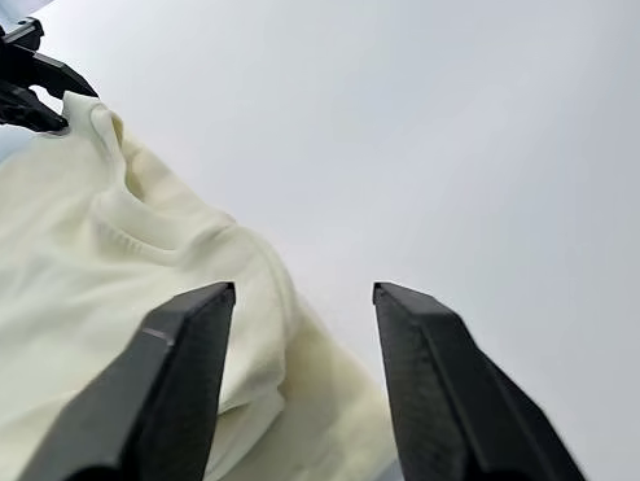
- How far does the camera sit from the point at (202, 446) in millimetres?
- About 75 mm
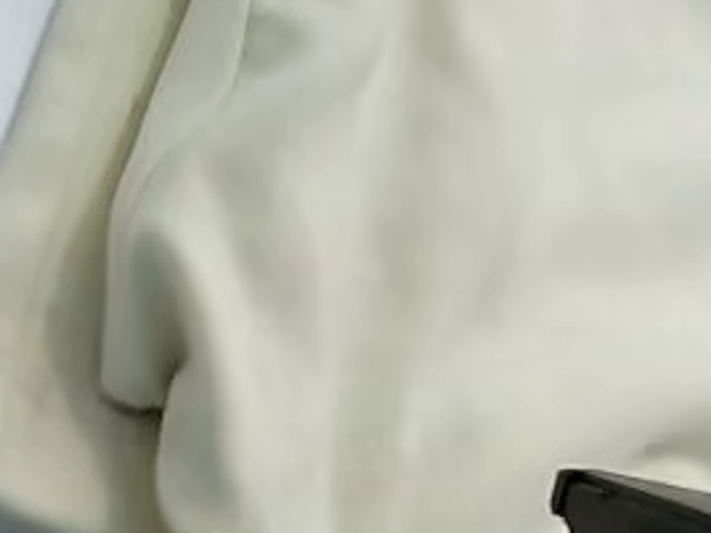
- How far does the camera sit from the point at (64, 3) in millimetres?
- About 145 mm
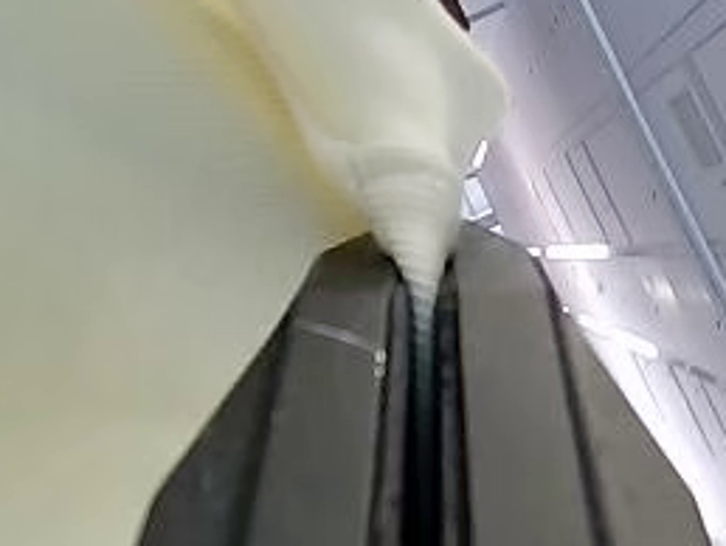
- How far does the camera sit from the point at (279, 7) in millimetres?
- About 88 mm
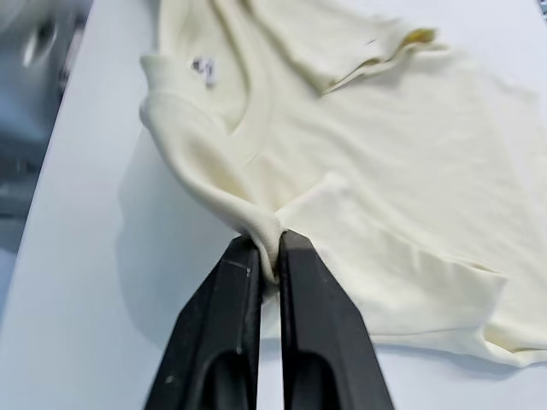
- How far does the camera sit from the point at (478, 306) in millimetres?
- About 171 mm
